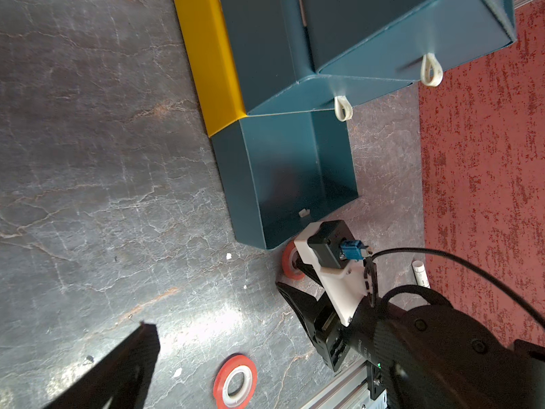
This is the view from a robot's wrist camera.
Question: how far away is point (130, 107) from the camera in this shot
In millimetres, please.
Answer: Somewhere near 208mm.

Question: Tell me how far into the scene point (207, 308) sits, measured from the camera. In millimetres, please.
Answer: Roughly 248mm from the viewpoint.

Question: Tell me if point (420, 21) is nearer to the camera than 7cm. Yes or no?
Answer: no

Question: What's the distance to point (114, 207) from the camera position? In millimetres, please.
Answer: Approximately 198mm.

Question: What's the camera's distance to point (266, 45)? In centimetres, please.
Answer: 15.5cm or so.

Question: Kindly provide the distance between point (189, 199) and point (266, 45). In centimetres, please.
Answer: Estimated: 15.4cm.

